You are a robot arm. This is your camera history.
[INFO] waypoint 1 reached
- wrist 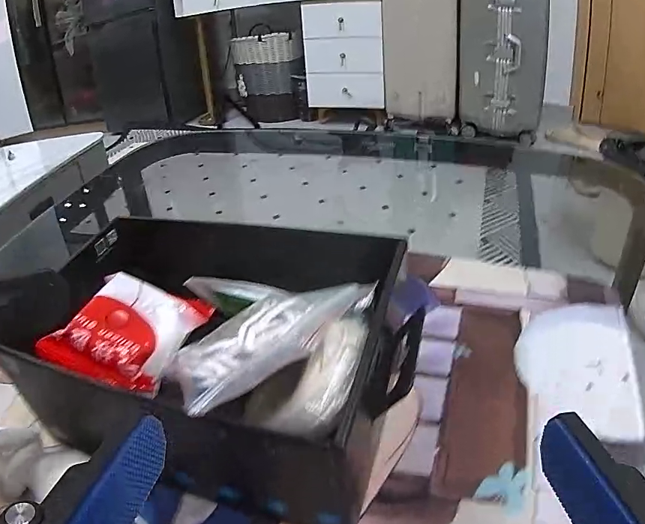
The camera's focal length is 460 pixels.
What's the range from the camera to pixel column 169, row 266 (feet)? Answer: 0.9 feet
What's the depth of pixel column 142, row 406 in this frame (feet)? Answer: 0.5 feet
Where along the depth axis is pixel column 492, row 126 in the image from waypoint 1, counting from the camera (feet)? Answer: 5.6 feet
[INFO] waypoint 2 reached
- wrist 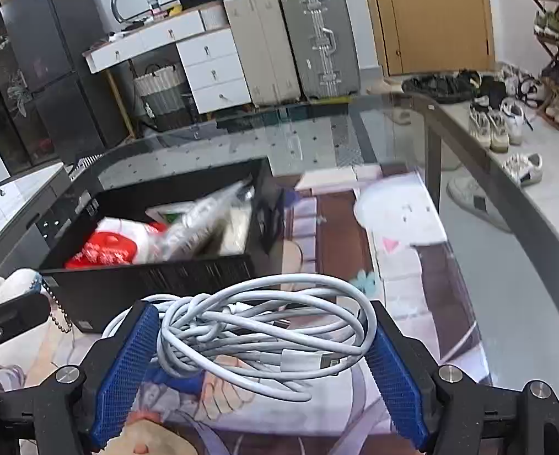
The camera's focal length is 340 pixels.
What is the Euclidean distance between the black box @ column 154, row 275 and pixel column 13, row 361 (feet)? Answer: 0.7 feet
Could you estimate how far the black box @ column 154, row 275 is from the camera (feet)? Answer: 0.6 feet
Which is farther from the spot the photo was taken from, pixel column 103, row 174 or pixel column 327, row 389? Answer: pixel column 103, row 174
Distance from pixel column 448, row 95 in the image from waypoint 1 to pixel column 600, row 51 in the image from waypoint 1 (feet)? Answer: 2.9 feet
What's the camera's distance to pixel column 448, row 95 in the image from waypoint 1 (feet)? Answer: 5.7 feet
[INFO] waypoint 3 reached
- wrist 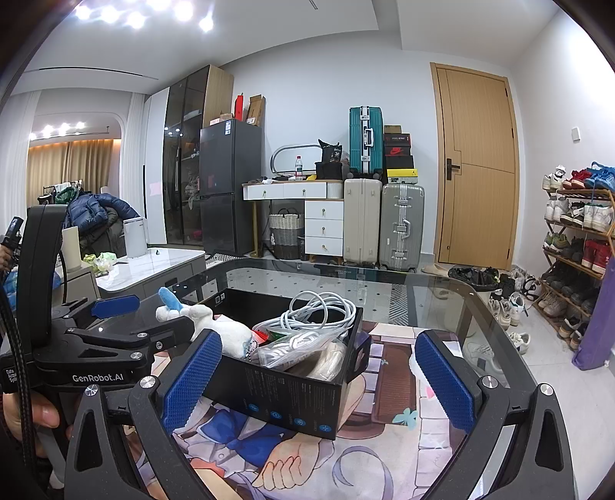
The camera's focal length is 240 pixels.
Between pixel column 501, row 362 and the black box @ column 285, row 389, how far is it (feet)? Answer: 1.0 feet
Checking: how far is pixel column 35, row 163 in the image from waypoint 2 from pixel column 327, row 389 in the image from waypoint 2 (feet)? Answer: 10.1 feet
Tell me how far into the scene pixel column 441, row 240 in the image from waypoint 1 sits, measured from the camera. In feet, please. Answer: 1.3 feet
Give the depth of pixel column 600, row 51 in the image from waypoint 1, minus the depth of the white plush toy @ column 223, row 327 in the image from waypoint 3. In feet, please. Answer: 5.1 feet
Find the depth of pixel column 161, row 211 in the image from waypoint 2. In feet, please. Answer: 0.9 feet
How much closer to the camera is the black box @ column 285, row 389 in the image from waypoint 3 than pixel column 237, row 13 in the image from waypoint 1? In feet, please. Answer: 6.9 feet
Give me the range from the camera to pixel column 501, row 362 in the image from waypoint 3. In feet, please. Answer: 0.8 feet
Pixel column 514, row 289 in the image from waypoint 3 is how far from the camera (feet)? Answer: 4.4 feet
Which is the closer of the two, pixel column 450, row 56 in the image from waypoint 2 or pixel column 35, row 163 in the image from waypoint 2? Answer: pixel column 450, row 56 in the image from waypoint 2
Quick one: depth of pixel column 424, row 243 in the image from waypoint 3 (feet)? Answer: 7.2 feet
